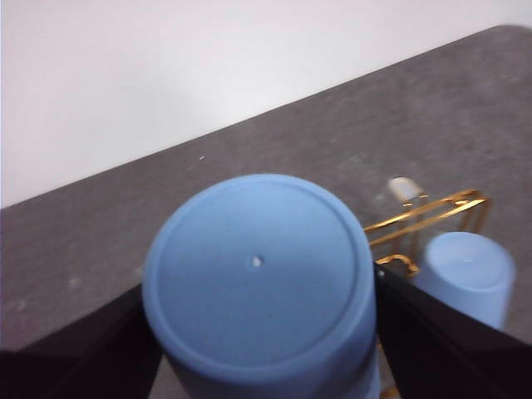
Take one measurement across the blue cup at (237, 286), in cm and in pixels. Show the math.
Actual span ≈ 5.7 cm
Opposite edges: (143, 286), (373, 286)
Span in pixels = 373 - 143 = 230 px
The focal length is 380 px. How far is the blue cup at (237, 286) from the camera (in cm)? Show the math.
Distance = focal length * actual span / span in pixels = 380 * 5.7 / 230 = 9.4 cm
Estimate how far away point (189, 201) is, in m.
0.109
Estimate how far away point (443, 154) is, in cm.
57.8
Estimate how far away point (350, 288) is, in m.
0.089
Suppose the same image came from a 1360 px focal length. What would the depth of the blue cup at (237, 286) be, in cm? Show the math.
Distance = focal length * actual span / span in pixels = 1360 * 5.7 / 230 = 33.7 cm
